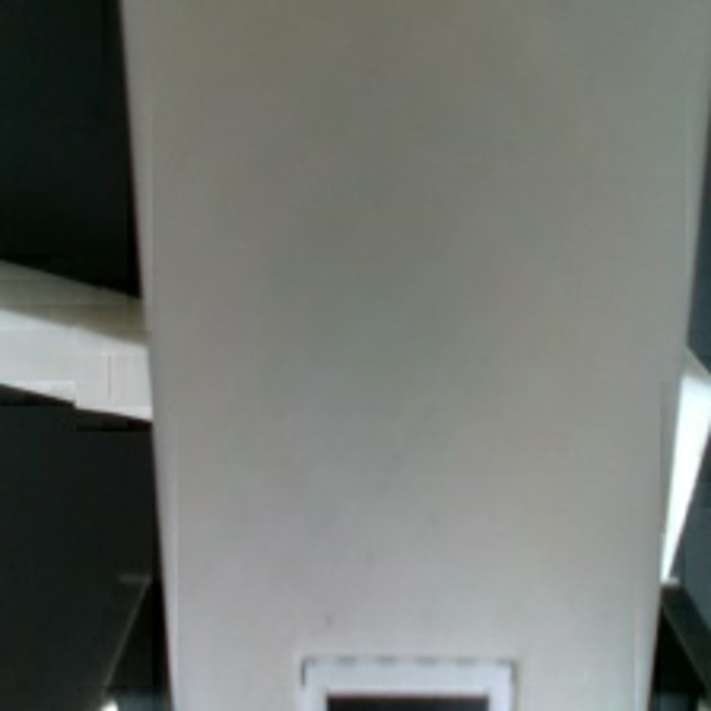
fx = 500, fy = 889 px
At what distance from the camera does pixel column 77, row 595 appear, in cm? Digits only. 27
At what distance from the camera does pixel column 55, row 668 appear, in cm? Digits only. 28
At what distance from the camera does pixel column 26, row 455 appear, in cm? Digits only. 25
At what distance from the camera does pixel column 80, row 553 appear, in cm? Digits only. 26
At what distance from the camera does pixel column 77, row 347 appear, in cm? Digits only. 21
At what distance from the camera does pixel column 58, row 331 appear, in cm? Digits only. 21
